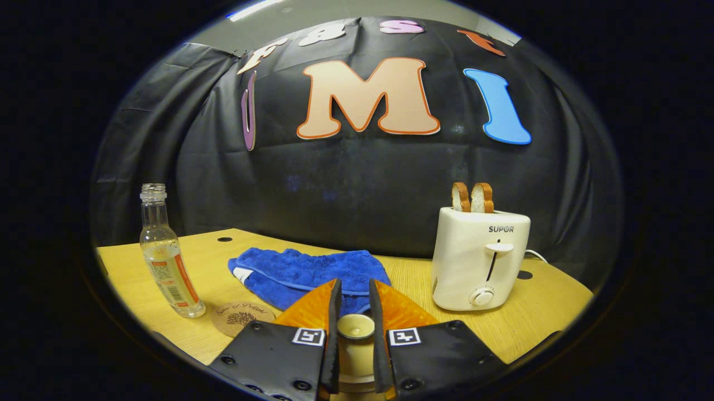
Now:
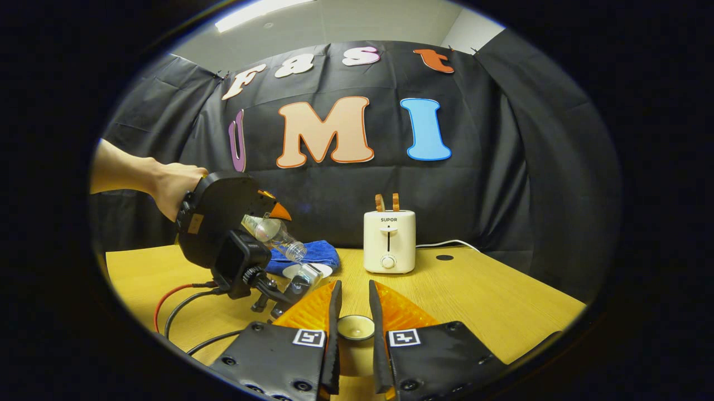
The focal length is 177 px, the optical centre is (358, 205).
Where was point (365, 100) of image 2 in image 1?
[419, 62]
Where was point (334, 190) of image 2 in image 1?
[382, 173]
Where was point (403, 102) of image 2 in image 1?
[466, 71]
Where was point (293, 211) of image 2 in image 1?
[318, 202]
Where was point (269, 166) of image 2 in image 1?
[287, 138]
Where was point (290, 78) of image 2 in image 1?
[318, 44]
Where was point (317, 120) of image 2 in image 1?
[357, 79]
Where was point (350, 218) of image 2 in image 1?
[403, 214]
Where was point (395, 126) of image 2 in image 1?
[463, 95]
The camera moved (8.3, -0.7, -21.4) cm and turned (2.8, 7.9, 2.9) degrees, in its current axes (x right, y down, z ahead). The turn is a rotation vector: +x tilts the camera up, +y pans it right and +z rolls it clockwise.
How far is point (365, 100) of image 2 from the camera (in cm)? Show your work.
Same point in image 1: (419, 62)
Lens distortion: too large to triangulate
Depth by eye ≈ 61.1 cm
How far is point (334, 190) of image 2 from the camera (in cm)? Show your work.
Same point in image 1: (382, 173)
Lens distortion: small
Corrected for the turn = (382, 173) rotated by (-2.8, -7.9, -2.9) degrees = (356, 182)
Disparity in x = 356 - 334 = 22 px
Pixels from centre = 356 - 358 = -2 px
Depth = (focal length · move right - pixels from centre · move ahead) / disparity = (177 · 8.3 - (-2) · (-21.4)) / 22 = (1469.1 - 42.8) / 22 = 1426.3 / 22 = 64.8 cm
